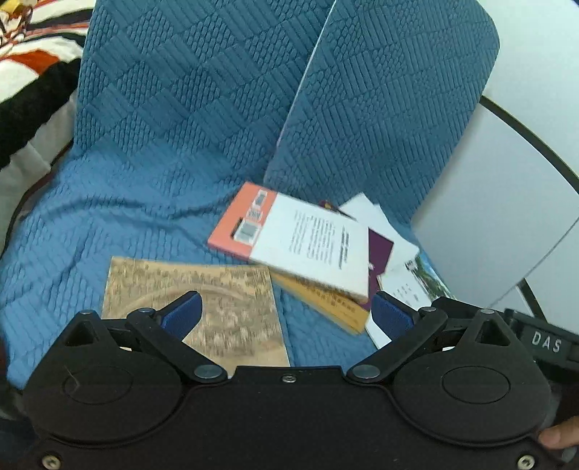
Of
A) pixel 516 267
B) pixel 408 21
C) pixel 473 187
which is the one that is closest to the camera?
pixel 408 21

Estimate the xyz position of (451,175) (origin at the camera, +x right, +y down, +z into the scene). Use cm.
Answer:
(40.5, -13.6, 56.9)

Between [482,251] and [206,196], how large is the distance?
0.581 meters

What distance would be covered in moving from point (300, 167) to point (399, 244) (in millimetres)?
244

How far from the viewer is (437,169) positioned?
0.503 metres

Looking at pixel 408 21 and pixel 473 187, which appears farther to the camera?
pixel 473 187

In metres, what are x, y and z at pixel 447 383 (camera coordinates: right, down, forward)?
(0.038, 0.037, 0.049)

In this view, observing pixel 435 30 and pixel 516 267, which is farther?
pixel 516 267

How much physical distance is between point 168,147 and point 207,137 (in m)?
0.068

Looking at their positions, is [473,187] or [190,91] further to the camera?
[473,187]

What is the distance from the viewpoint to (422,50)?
333 mm

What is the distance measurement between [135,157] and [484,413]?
483 millimetres

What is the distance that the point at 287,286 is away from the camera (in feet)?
1.096

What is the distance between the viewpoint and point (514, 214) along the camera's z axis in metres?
0.421

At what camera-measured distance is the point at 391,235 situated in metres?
0.507

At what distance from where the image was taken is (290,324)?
0.307 metres

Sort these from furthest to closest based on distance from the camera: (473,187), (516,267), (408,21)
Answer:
(473,187)
(516,267)
(408,21)

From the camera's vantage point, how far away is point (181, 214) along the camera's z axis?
0.358 metres

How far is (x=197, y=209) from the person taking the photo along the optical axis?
0.370m

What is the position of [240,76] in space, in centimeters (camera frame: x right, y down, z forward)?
(-7.0, -23.0, 35.4)

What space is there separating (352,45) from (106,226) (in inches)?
16.41

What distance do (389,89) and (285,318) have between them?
379mm

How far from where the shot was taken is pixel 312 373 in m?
0.061
